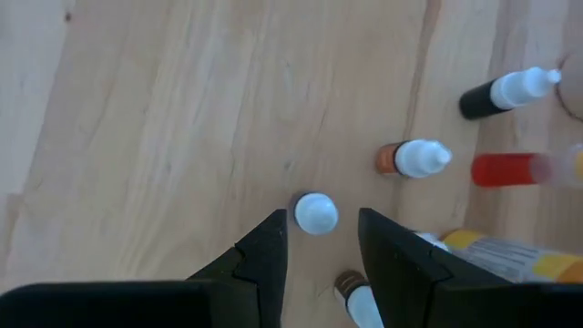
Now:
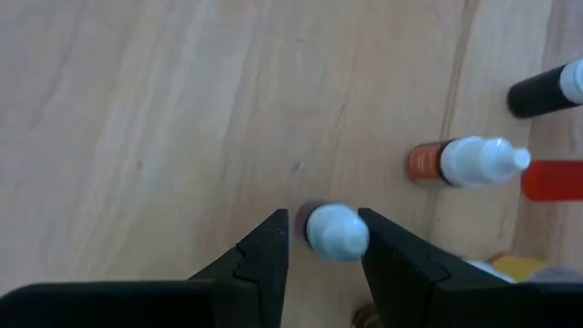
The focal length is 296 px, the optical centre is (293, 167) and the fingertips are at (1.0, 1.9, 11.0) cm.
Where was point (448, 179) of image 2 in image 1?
[401, 172]
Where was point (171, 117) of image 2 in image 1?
[191, 130]
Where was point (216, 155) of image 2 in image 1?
[225, 158]
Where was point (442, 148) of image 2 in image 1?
[396, 149]
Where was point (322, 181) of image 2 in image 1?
[308, 176]
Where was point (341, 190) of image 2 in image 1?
[323, 182]
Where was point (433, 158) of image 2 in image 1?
[390, 157]
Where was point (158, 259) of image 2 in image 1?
[184, 240]
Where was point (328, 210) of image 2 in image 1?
[308, 197]
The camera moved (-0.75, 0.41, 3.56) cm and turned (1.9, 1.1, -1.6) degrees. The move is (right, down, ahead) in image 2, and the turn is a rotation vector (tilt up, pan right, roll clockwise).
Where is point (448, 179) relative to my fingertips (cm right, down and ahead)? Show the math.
In image 1: (401, 172)
Lens distortion: small
Corrected for the turn = (401, 172) rotated by (-1.9, -1.1, 1.6) degrees = (394, 185)
Disparity in x = 394 - 448 = -54 px
Pixels from centre = 394 - 293 = 101 px
Depth = (focal length · move right - pixels from centre · move ahead) / disparity = (296 · (-0.75) - 101 · 3.56) / (-54) = (-222 - 359.56) / (-54) = -581.56 / (-54) = 10.8 cm
Right of the camera = (x - centre x) · depth / focal length = (448 - 293) · 10.8 / 296 = 5.7 cm
Down from the camera = (y - centre y) · depth / focal length = (179 - 167) · 10.8 / 296 = 0.4 cm
Offset = (right, down, depth) - fingertips = (5.7, 0.4, 10.8) - (1.0, 1.9, 11.0) = (4.7, -1.5, -0.2) cm
Between the fingers? maybe
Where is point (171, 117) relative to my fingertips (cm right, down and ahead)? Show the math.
In image 1: (191, 130)
Lens distortion: small
Corrected for the turn = (191, 130) rotated by (-1.9, -1.1, 1.6) degrees = (186, 137)
Disparity in y = 137 - 117 = 20 px
Pixels from centre = 137 - 167 = -30 px
Depth = (focal length · move down - pixels from centre · move ahead) / disparity = (296 · 0.41 - (-30) · 3.56) / 20 = (121.36 - (-106.8)) / 20 = 228.16 / 20 = 11.4 cm
Right of the camera = (x - centre x) · depth / focal length = (171 - 293) · 11.4 / 296 = -4.7 cm
Down from the camera = (y - centre y) · depth / focal length = (117 - 167) · 11.4 / 296 = -1.9 cm
Offset = (right, down, depth) - fingertips = (-4.7, -1.9, 11.4) - (1.0, 1.9, 11.0) = (-5.7, -3.8, 0.4) cm
Between the fingers? no
